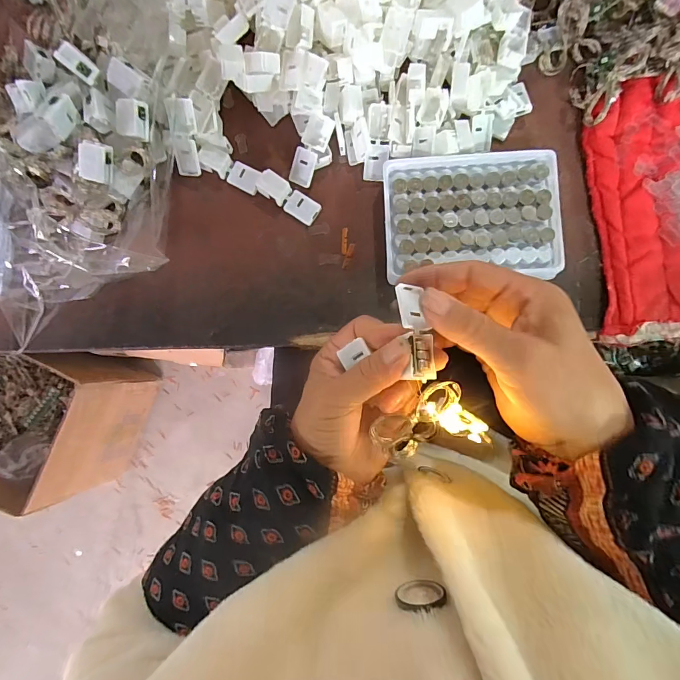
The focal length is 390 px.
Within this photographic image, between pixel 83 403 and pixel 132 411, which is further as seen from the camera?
pixel 132 411

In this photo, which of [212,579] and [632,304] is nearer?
[212,579]

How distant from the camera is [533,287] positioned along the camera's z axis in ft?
0.688

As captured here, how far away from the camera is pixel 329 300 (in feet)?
1.038

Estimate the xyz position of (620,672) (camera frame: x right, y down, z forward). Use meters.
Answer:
(0.114, 0.135, 0.159)

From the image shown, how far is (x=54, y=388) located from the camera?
89.7 centimetres

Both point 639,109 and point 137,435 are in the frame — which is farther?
point 137,435

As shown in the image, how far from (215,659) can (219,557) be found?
0.078 meters

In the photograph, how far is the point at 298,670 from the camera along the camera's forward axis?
17.3 cm

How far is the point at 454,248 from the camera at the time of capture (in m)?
0.294

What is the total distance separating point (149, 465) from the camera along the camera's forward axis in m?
1.068

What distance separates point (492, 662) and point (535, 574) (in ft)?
0.264

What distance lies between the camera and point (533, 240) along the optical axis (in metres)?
0.290

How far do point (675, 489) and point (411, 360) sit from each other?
140 millimetres

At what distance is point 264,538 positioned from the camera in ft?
0.779

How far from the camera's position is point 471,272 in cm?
22.8

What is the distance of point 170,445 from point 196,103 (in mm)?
962

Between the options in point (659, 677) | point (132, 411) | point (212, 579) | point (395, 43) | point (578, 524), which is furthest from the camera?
point (132, 411)

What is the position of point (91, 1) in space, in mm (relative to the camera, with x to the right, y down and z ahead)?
(-209, -285, 327)

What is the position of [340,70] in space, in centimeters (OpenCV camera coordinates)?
(0.0, -20.5, 29.6)

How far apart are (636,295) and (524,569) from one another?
0.732 ft

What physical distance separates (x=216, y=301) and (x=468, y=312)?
21.2 cm

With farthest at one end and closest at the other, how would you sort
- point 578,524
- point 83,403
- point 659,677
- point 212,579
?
point 83,403 > point 212,579 > point 578,524 > point 659,677
